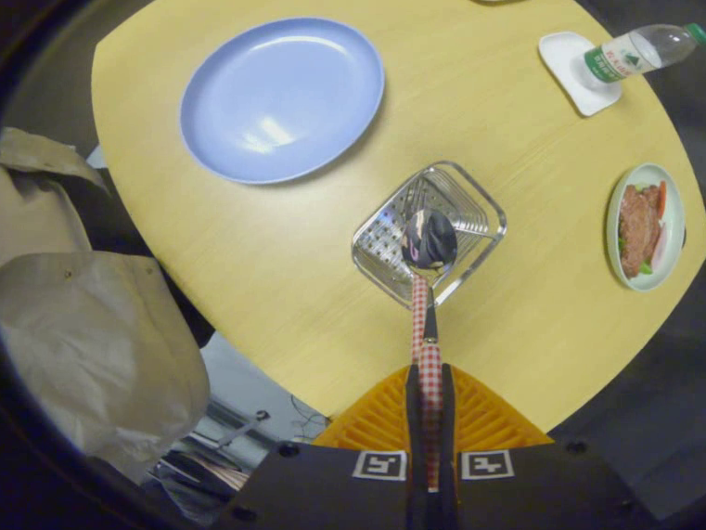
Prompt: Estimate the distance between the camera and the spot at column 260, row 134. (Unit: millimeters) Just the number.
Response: 285

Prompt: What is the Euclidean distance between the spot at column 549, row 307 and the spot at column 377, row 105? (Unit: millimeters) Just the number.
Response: 336

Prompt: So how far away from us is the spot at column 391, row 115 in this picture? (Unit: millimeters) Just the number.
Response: 282

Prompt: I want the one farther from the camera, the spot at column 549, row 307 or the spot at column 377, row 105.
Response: spot at column 549, row 307

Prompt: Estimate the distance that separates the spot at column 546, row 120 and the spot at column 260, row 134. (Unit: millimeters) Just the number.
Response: 333

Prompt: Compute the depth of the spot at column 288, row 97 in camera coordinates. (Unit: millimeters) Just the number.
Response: 273

